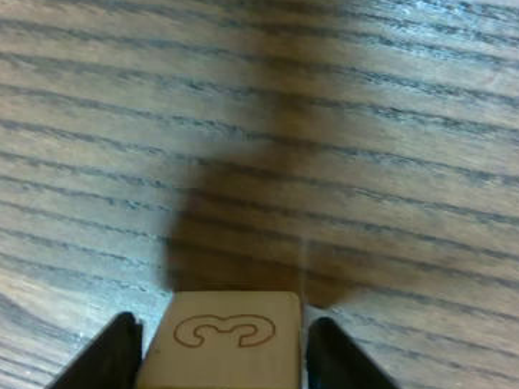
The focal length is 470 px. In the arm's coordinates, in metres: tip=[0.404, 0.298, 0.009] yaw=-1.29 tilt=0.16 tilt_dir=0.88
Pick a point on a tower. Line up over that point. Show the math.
Tower: at (220, 345)
Going straight down, the gripper lands at: (235, 339)
Offset right in the picture ≈ -0.002 m
Offset up in the picture ≈ 0.005 m
Picture right, in the arm's axes = (cos(yaw), sin(yaw)) = (cos(-1.29), sin(-1.29)) = (0.277, -0.961)
Picture up, in the arm's axes = (-sin(yaw), cos(yaw)) = (0.961, 0.277)
Move = offset right × picture right + offset up × picture up = -0.002 × (0.277, -0.961) + 0.005 × (0.961, 0.277) = (0.004, 0.003) m
Goal = tip + move = (0.404, 0.298) + (0.004, 0.003) = (0.408, 0.301) m
Distance to move = √(0.004² + 0.003²) = 0.005 m
Lined up before the move (within 0.02 m)? 0.005 < 0.02, so yes
